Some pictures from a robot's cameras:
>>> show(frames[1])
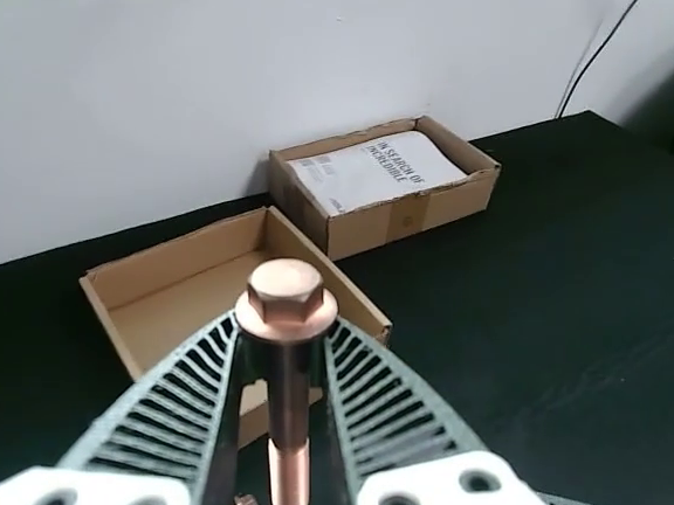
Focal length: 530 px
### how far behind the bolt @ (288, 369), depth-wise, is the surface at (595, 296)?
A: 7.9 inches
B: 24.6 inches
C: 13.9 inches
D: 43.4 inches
C

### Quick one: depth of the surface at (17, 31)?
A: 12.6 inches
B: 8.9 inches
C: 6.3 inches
A

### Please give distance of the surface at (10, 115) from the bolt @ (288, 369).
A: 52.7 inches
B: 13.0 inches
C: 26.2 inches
B

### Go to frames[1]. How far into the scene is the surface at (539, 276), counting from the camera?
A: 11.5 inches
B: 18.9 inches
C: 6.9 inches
B

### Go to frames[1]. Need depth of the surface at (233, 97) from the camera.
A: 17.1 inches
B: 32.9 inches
A

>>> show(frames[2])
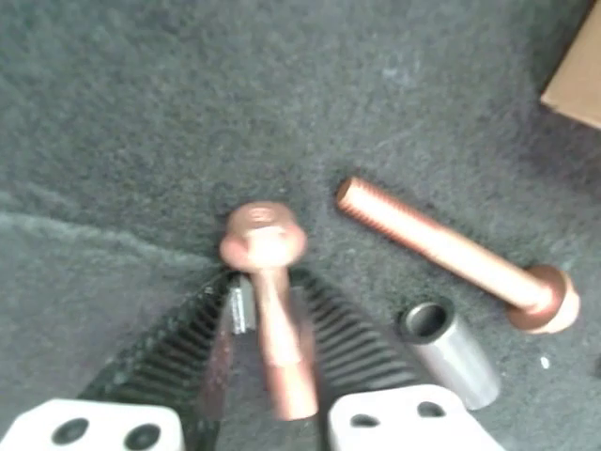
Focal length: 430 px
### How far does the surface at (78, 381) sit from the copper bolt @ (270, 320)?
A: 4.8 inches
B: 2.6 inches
B

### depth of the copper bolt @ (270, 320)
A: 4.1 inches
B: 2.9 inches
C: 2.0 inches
A

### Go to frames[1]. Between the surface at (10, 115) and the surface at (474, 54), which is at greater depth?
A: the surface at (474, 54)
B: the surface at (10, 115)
A

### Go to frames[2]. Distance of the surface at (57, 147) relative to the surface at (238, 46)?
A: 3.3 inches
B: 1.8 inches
B

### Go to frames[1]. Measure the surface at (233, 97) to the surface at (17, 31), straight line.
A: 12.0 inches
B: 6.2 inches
B

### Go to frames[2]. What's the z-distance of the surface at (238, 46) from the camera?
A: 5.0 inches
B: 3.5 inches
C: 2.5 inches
B

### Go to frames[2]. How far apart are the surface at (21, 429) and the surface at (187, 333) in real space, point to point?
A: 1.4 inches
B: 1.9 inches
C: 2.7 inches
A

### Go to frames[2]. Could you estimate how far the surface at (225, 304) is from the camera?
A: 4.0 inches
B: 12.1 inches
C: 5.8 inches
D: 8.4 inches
A

